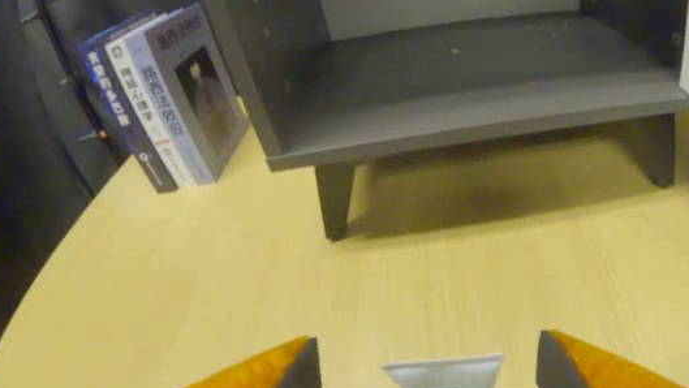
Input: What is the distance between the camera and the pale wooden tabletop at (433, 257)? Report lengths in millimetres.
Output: 365 mm.
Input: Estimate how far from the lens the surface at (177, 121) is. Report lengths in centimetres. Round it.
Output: 50 cm.
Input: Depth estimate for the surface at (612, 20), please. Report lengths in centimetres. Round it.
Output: 36 cm.
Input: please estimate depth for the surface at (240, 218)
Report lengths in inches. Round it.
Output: 19 in.
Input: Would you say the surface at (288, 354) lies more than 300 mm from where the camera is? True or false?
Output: False.
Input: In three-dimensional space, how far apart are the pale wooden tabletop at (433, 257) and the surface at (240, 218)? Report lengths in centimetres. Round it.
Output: 23 cm.
